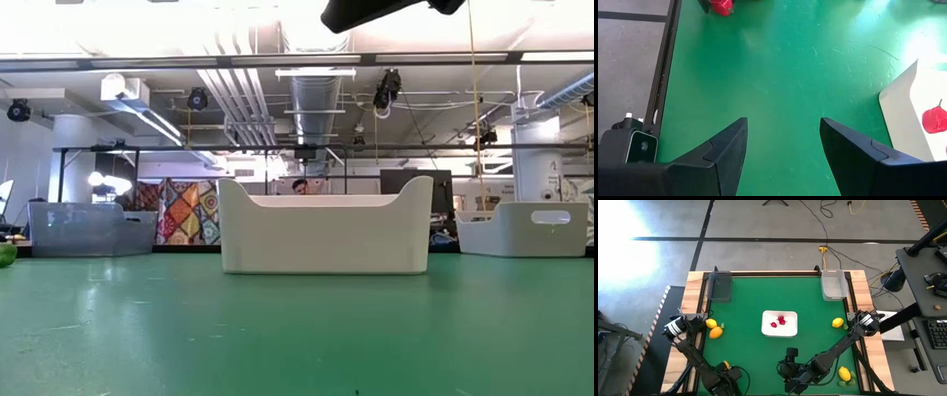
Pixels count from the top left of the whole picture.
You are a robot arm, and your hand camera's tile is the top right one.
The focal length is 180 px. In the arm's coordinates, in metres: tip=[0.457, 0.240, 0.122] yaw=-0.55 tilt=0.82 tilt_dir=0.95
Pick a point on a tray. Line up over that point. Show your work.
Tray: at (901, 103)
Spot straight below the gripper: (772, 157)
Gap right in the image ~ 0.167 m
Gap up in the image ~ 0.065 m
Image right, in the arm's axes = (cos(yaw), sin(yaw)) = (cos(-0.55), sin(-0.55)) = (0.853, -0.523)
Image up, in the arm's axes = (-sin(yaw), cos(yaw)) = (0.523, 0.853)
Move = gap right * image right + gap up * image up = 0.167 * (0.853, -0.523) + 0.065 * (0.523, 0.853) = (0.176, -0.032) m
Target = tip + move = (0.457, 0.240) + (0.176, -0.032) = (0.633, 0.208) m
Distance to move = sqrt(0.176**2 + (-0.032)**2) = 0.179 m
Lined up already (within 0.02 m)? 0.179 >= 0.02, so no
